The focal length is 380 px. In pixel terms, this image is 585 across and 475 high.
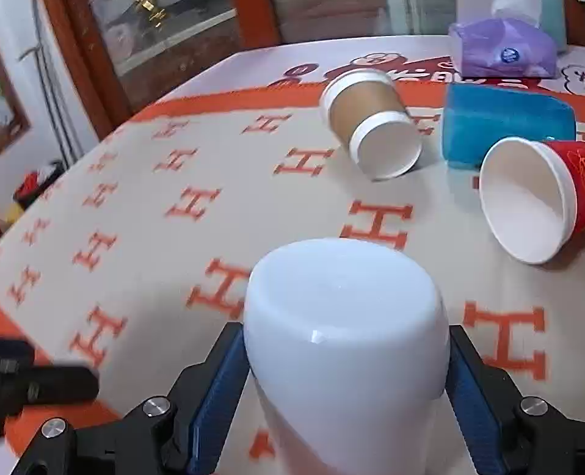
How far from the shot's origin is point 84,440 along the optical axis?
69 millimetres

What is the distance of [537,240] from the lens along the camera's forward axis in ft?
0.610

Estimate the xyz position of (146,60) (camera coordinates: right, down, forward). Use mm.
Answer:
(-583, -678, 1262)

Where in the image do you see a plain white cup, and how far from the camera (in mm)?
(345,372), 81 mm

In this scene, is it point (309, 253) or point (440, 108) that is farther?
point (440, 108)

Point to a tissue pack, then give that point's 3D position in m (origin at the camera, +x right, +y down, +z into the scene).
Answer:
(504, 47), at (0.271, -0.256, 0.392)

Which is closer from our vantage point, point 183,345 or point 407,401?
point 407,401

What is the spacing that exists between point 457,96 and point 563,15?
1.434 feet

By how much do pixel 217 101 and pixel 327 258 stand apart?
1.793 ft

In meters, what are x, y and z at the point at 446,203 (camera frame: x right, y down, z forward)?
(0.114, -0.026, 0.262)

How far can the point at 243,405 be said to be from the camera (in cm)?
18.8

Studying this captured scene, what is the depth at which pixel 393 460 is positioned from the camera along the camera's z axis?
98 mm

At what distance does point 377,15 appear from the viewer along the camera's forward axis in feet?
2.353

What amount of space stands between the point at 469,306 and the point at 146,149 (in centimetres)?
47.7

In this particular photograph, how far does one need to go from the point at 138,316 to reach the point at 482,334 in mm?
232

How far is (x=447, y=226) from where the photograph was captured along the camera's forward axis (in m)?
0.243

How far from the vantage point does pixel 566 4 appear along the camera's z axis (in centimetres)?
47.3

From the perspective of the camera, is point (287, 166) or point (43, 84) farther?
point (43, 84)

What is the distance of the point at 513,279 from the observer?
0.643ft
